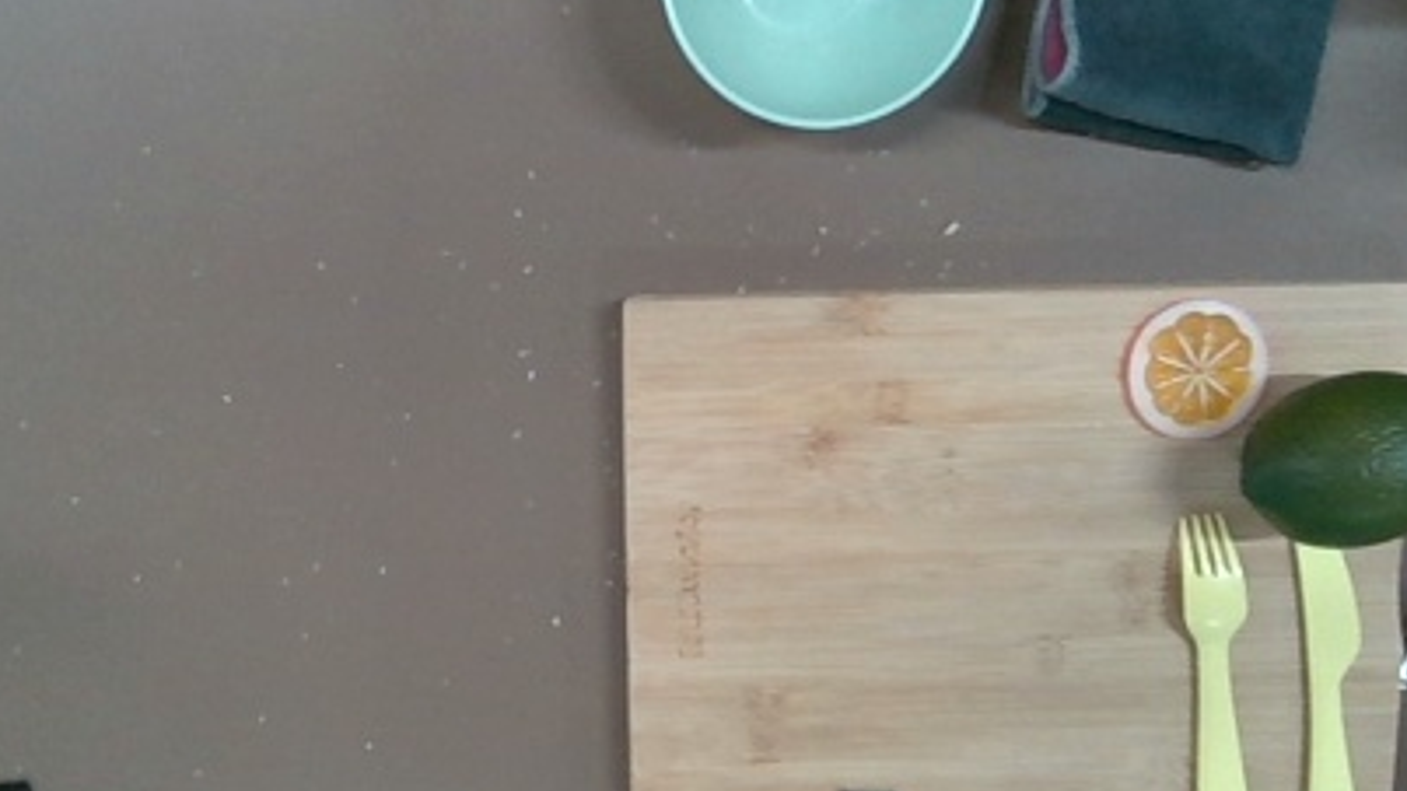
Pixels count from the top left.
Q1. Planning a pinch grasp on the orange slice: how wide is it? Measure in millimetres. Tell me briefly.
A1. The width across the orange slice works out to 55 mm.

